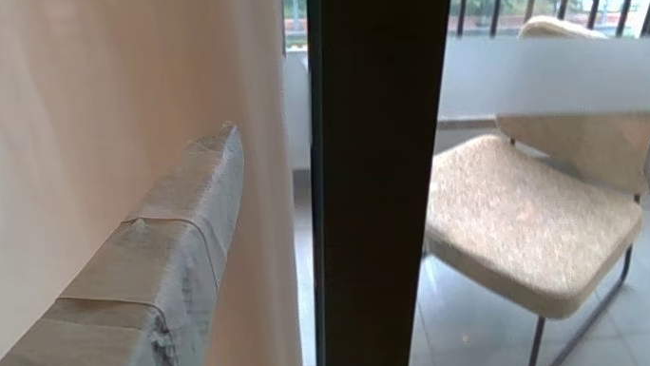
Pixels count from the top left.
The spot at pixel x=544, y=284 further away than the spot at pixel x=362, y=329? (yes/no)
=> Yes.
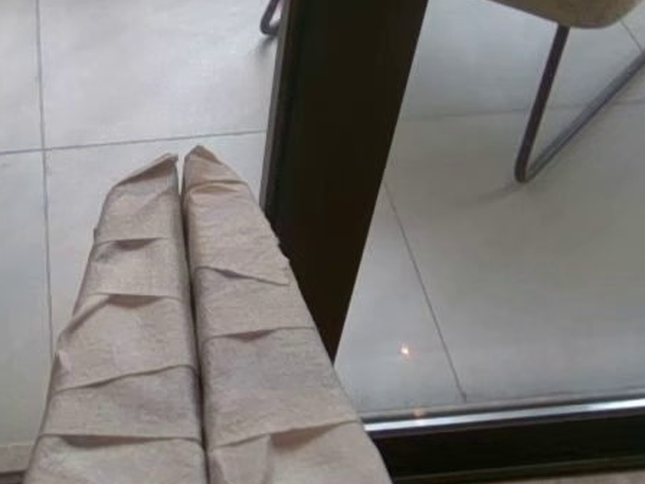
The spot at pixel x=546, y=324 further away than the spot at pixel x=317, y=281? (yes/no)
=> Yes.
